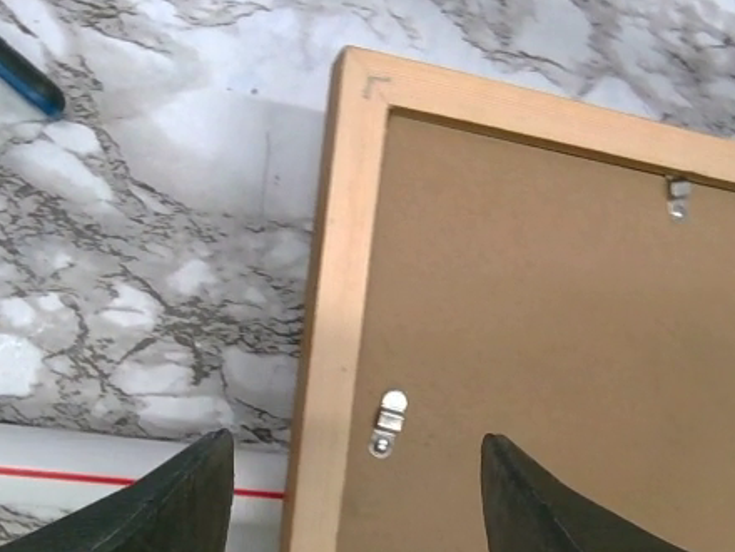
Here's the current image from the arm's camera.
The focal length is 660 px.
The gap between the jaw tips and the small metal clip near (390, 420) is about 7cm.
